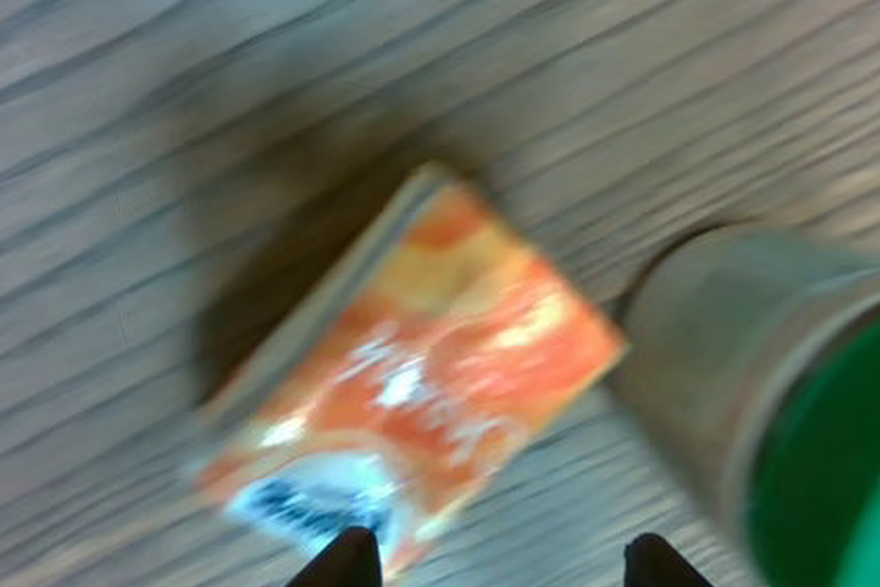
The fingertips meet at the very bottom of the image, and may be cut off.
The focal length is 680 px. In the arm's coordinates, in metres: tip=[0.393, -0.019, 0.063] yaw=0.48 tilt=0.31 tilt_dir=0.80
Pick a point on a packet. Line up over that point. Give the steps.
Packet: pixel (444, 342)
Where the gripper would land: (457, 449)
Offset right in the image ≈ -0.001 m
Offset up in the image ≈ 0.021 m
Image right, in the arm's axes = (cos(yaw), sin(yaw)) = (cos(0.48), sin(0.48)) = (0.887, 0.462)
Image up, in the arm's axes = (-sin(yaw), cos(yaw)) = (-0.462, 0.887)
Move = offset right × image right + offset up × image up = -0.001 × (0.887, 0.462) + 0.021 × (-0.462, 0.887) = (-0.011, 0.018) m
Goal = tip + move = (0.393, -0.019) + (-0.011, 0.018) = (0.382, -0.001) m
Length of the move = √((-0.011)² + 0.018²) = 0.021 m
Lined up before the move (within 0.02 m)? 0.021 ≥ 0.02, so no
